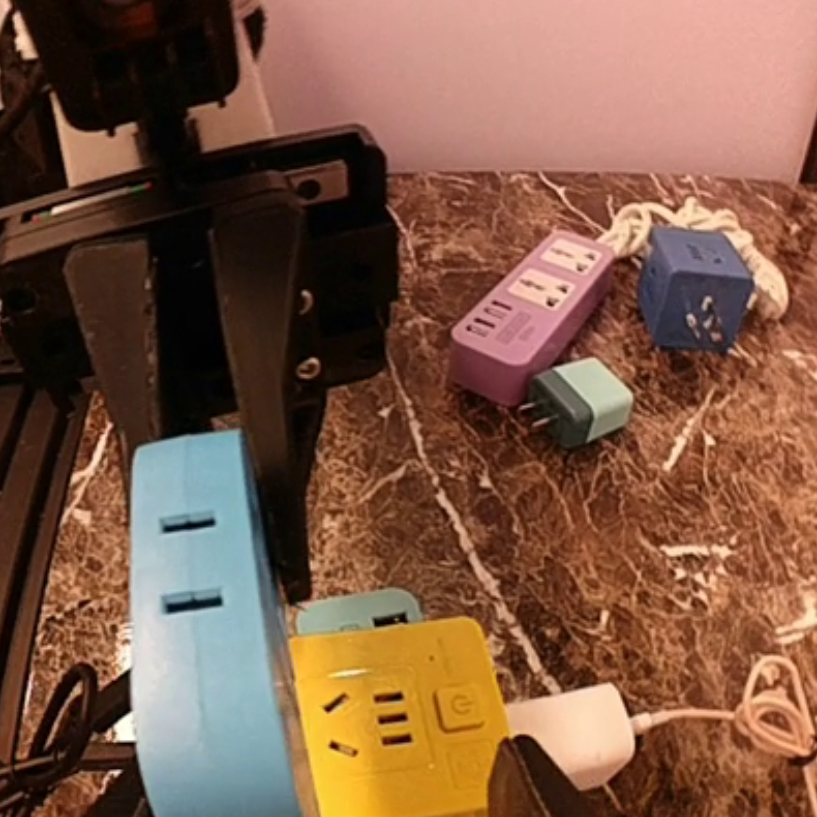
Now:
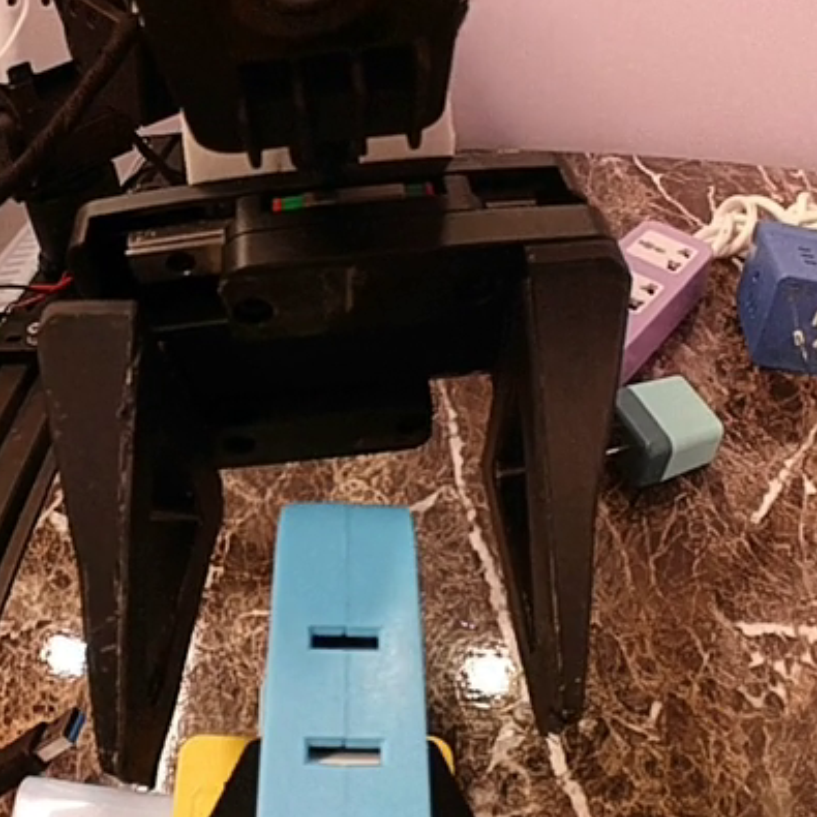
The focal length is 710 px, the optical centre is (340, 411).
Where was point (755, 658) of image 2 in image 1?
[679, 573]
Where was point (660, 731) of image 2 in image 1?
[611, 632]
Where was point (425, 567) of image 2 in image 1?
[404, 524]
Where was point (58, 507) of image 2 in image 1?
[78, 504]
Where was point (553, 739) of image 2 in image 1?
[527, 645]
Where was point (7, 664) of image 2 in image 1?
[57, 641]
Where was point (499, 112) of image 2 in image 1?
[417, 138]
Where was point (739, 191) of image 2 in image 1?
[634, 199]
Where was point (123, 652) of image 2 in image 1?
moved
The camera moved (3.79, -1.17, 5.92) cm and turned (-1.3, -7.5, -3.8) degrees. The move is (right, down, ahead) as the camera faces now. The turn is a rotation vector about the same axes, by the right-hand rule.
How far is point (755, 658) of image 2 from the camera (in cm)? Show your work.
Match in image 1: (679, 573)
Lens distortion: too large to triangulate
Depth by eye ≈ 22.7 cm
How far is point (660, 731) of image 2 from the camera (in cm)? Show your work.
Match in image 1: (611, 632)
Lens distortion: too large to triangulate
Depth by eye ≈ 21.4 cm
